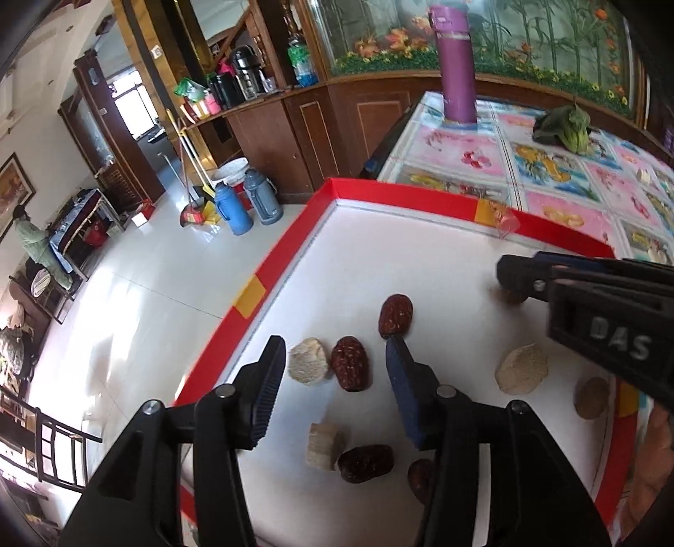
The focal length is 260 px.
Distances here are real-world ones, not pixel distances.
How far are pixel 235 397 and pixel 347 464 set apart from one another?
0.061 m

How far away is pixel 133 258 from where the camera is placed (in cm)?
190.6

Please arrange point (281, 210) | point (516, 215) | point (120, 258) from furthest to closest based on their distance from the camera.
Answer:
point (120, 258)
point (281, 210)
point (516, 215)

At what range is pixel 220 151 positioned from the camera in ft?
5.476

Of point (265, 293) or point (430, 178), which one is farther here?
point (430, 178)

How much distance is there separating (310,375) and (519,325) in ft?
0.428

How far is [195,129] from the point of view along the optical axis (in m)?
1.423

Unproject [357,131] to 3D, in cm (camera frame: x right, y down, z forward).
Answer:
(12.4, -79.9, 125.1)

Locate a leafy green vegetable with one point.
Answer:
(564, 126)

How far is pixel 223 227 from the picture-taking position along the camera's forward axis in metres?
1.732

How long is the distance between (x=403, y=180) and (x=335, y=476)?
25.9cm

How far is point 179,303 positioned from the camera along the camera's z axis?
4.441 feet

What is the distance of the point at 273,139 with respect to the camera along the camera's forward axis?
128.6 centimetres

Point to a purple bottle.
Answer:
(456, 64)

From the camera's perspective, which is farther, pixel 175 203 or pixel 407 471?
pixel 175 203

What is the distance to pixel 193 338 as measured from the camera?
116.2 centimetres

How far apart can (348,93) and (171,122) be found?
4.322 feet

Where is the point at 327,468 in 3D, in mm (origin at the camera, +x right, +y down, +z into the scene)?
(-3, 86, 94)

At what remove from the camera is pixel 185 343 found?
1.151 meters
